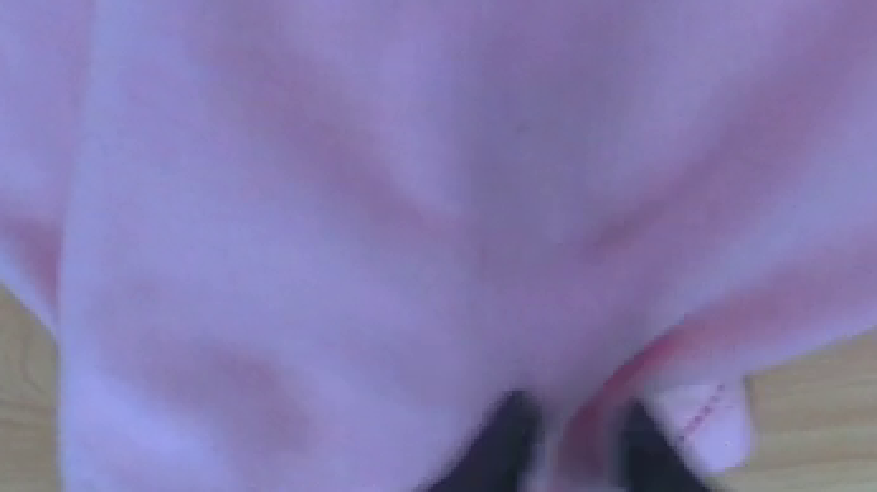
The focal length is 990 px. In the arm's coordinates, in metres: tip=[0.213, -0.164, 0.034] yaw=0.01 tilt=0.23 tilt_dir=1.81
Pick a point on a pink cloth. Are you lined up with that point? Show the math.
Pink cloth: pixel (437, 44)
Going straight down, the gripper lands at: (576, 388)
Offset right in the image ≈ -0.019 m
Offset up in the image ≈ 0.053 m
Image right, in the arm's axes = (cos(yaw), sin(yaw)) = (cos(0.01), sin(0.01)) = (1.000, 0.010)
Image up, in the arm's axes = (-sin(yaw), cos(yaw)) = (-0.010, 1.000)
Move = offset right × image right + offset up × image up = -0.019 × (1.000, 0.010) + 0.053 × (-0.010, 1.000) = (-0.020, 0.053) m
Goal = tip + move = (0.213, -0.164) + (-0.020, 0.053) = (0.193, -0.111) m
Distance to move = √((-0.020)² + 0.053²) = 0.057 m
Lined up (within 0.02 m)? 0.057 ≥ 0.02, so no
